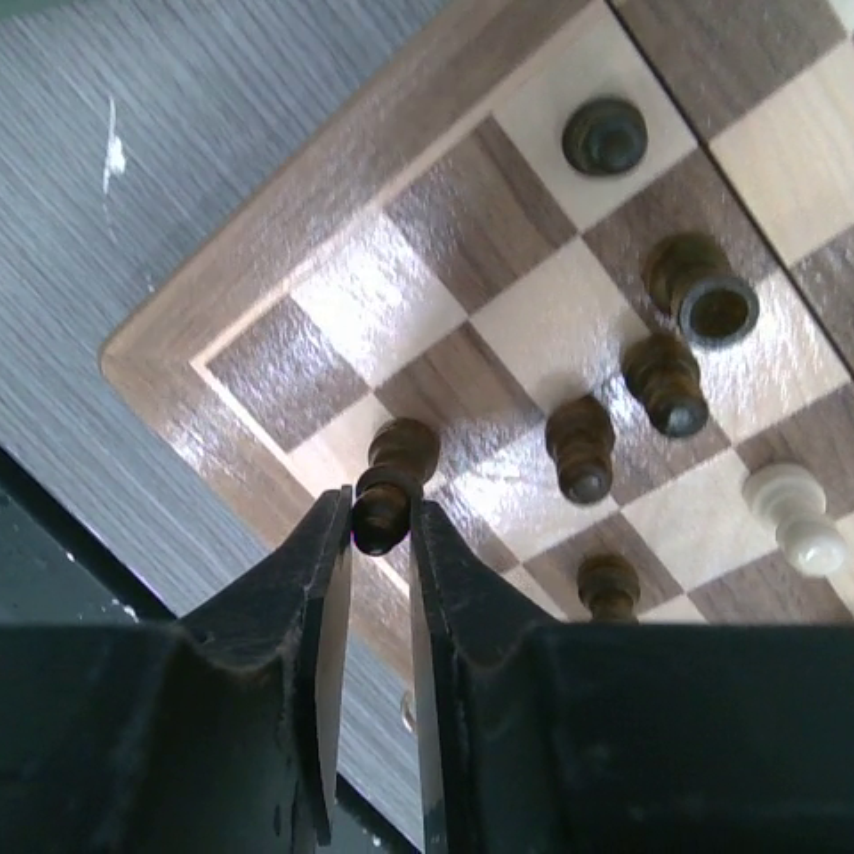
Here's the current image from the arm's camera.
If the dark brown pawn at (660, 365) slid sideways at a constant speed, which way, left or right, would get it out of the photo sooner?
right
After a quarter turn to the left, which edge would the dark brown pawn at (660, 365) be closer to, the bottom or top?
top
